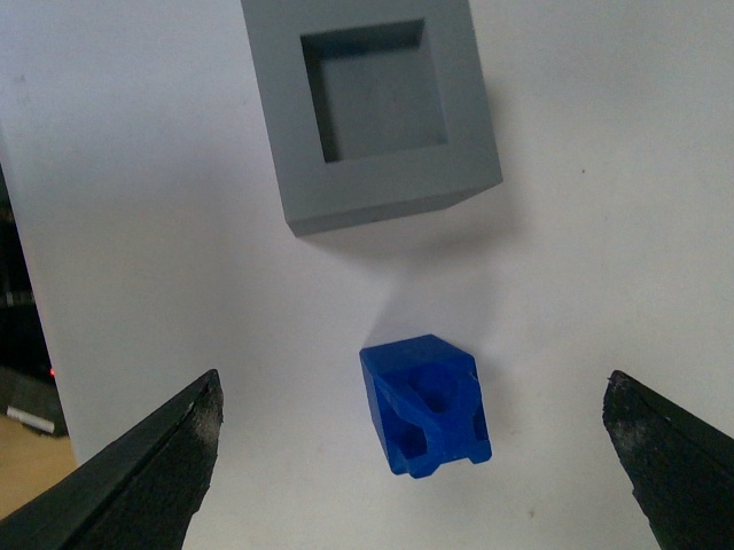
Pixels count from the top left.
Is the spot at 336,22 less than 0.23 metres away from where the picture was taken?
yep
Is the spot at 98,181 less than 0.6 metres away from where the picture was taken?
yep
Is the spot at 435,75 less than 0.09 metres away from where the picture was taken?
nope
